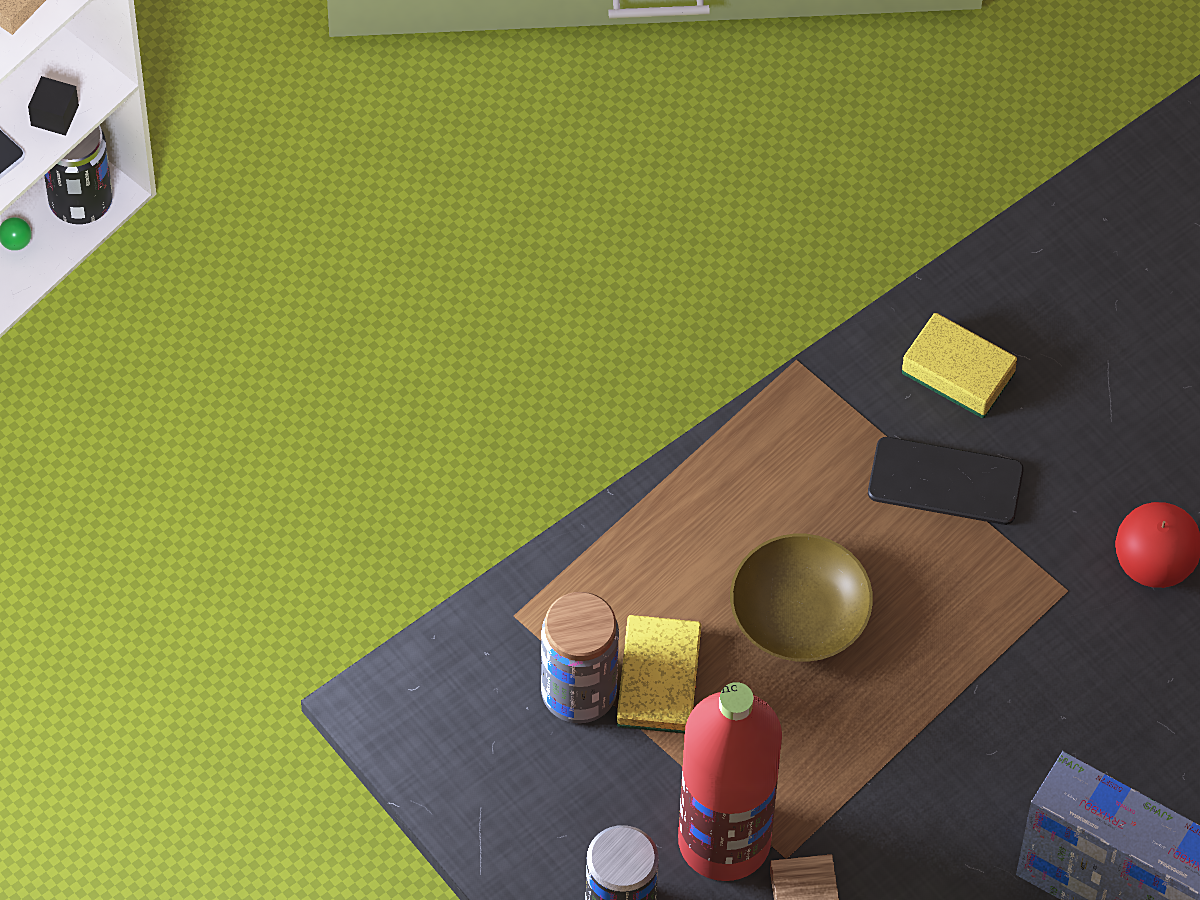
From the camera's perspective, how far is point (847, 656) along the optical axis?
5.15 meters

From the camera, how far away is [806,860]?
197.82 inches

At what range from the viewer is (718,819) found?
16.131ft

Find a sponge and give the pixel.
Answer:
[658,673]

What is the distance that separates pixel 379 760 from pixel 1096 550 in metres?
0.73

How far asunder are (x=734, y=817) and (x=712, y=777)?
8.2cm

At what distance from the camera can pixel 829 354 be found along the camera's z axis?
5.30 meters

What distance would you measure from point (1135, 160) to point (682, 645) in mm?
725

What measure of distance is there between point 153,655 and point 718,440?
1107 millimetres

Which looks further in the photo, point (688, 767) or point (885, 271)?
point (885, 271)

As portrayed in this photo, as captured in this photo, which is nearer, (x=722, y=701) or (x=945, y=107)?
(x=722, y=701)

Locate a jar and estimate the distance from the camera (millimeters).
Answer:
(579, 657), 4985 millimeters

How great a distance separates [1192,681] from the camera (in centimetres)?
514.4

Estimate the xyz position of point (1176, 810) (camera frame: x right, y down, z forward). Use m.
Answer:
(0.546, 0.341, 5.080)

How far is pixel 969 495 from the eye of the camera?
5224 millimetres

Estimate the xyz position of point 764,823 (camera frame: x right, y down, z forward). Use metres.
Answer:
(0.152, 0.345, 4.958)

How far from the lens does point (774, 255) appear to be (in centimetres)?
639.4

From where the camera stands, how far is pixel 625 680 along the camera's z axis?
16.759 ft

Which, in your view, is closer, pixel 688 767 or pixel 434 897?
pixel 688 767
